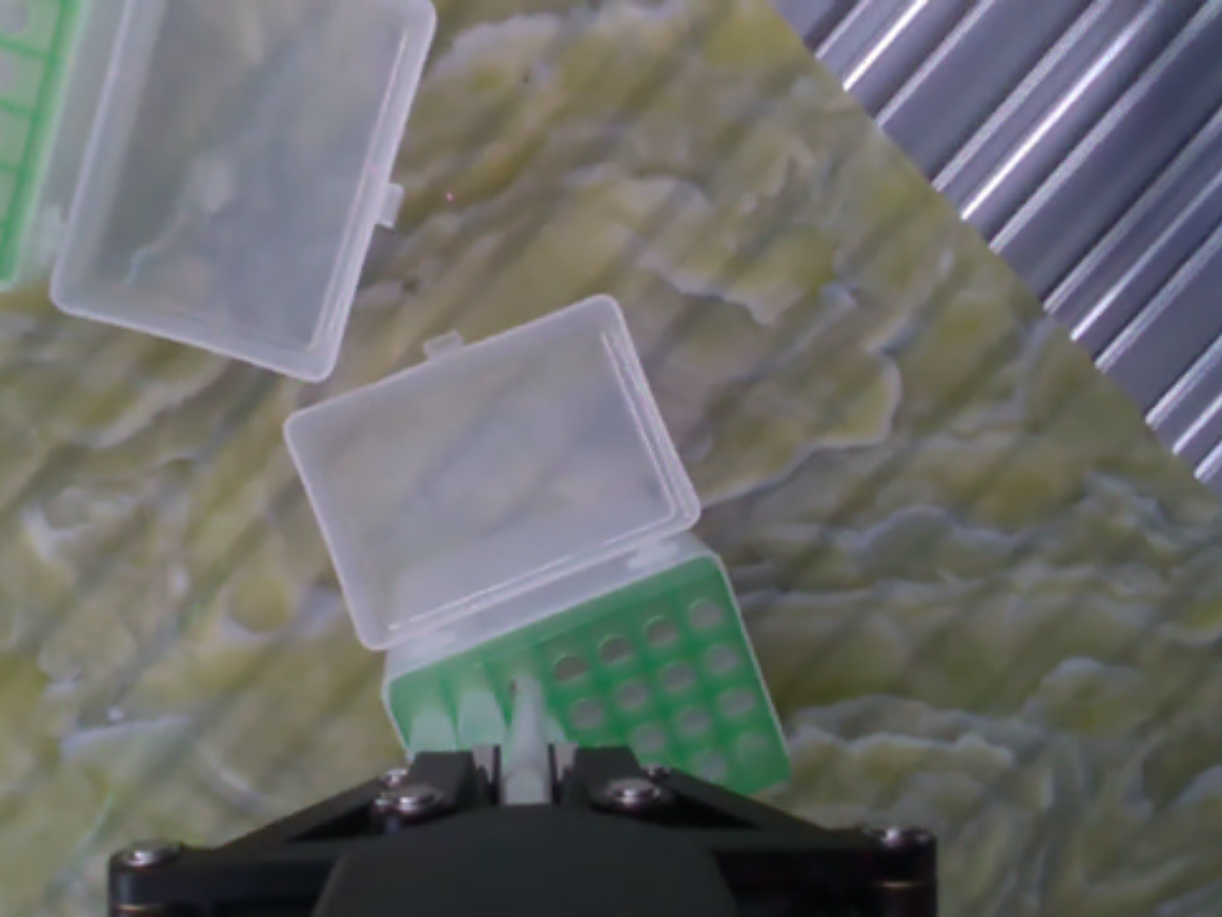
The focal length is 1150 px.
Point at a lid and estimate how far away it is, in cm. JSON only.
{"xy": [235, 199], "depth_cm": 47.6}
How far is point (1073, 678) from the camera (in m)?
0.576
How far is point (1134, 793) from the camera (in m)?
0.595
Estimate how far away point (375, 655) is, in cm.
52.6
